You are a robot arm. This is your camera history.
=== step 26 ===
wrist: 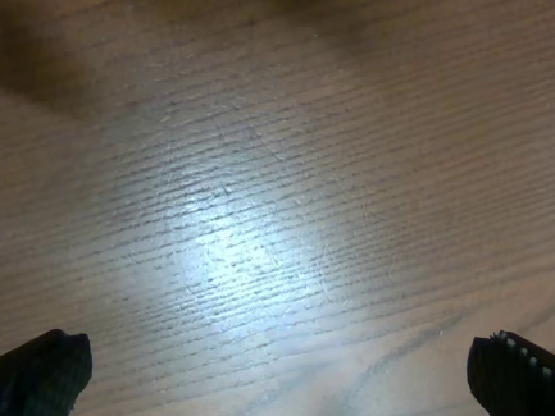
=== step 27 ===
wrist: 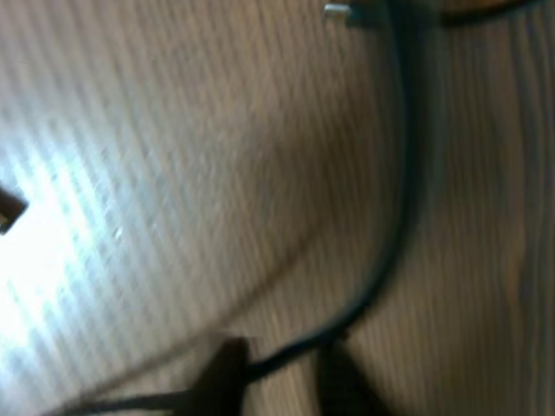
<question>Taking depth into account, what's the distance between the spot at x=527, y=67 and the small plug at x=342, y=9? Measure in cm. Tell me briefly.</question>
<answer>Just about 7.0 centimeters.</answer>
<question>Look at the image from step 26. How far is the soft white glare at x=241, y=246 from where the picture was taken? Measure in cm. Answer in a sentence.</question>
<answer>I'd estimate 17.1 centimeters.</answer>
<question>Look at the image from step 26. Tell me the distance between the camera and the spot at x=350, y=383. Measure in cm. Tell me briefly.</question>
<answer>22.0 centimeters, roughly.</answer>
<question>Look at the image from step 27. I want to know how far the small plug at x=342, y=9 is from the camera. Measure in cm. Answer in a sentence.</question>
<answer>It's about 12.8 centimeters away.</answer>
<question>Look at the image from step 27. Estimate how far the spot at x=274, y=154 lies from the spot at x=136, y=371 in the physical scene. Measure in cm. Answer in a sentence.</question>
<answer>It's about 9.0 centimeters.</answer>
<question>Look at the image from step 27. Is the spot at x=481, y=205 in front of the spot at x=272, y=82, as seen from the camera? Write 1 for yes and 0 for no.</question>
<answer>0</answer>
